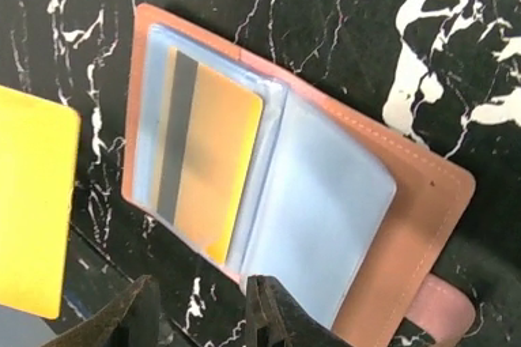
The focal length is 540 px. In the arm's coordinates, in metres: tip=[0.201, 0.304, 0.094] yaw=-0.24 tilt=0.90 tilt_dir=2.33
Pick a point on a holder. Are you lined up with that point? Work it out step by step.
Holder: at (414, 212)
Where the gripper would land if lowered vertically: (332, 219)
Error right in the image ≈ 0.025 m
Error up in the image ≈ 0.008 m
Image right, in the arm's axes = (cos(yaw), sin(yaw)) = (cos(-0.24), sin(-0.24)) = (0.971, -0.238)
Image up, in the arm's axes = (-sin(yaw), cos(yaw)) = (0.238, 0.971)
Move = error right * image right + error up * image up = 0.025 * (0.971, -0.238) + 0.008 * (0.238, 0.971) = (0.026, 0.002) m
Goal = tip + move = (0.201, 0.304) + (0.026, 0.002) = (0.227, 0.306) m
Distance to move = sqrt(0.026^2 + 0.002^2) = 0.026 m
Lined up (within 0.02 m)? 0.026 >= 0.02, so no
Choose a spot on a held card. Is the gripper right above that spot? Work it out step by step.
Held card: at (0, 212)
Where the gripper would land if lowered vertically: (332, 219)
Error right in the image ≈ -0.057 m
Error up in the image ≈ 0.012 m
Image right, in the arm's axes = (cos(yaw), sin(yaw)) = (cos(-0.24), sin(-0.24)) = (0.971, -0.238)
Image up, in the arm's axes = (-sin(yaw), cos(yaw)) = (0.238, 0.971)
Move = error right * image right + error up * image up = -0.057 * (0.971, -0.238) + 0.012 * (0.238, 0.971) = (-0.052, 0.025) m
Goal = tip + move = (0.201, 0.304) + (-0.052, 0.025) = (0.149, 0.329) m
Distance to move = sqrt((-0.052)^2 + 0.025^2) = 0.058 m
Lined up (within 0.02 m)? 0.058 >= 0.02, so no
